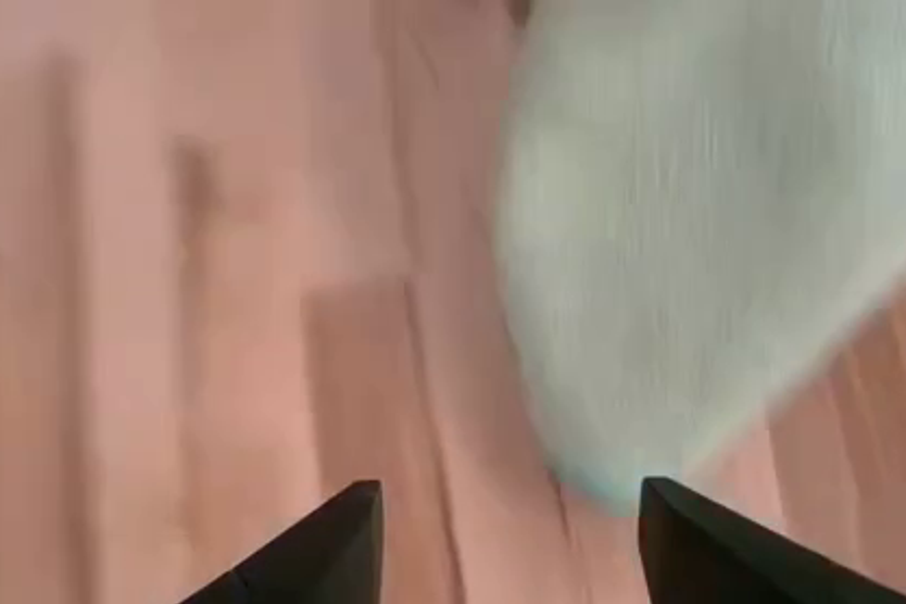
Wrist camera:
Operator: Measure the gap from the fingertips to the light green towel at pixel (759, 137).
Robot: approximately 129 millimetres
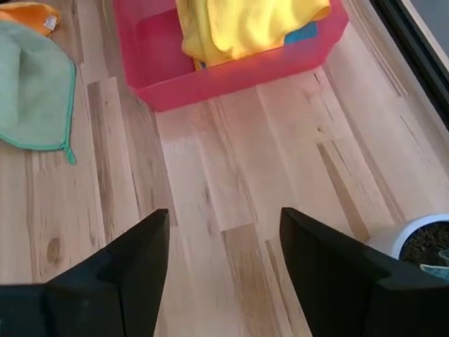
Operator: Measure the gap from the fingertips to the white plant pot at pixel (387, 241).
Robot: approximately 226 millimetres
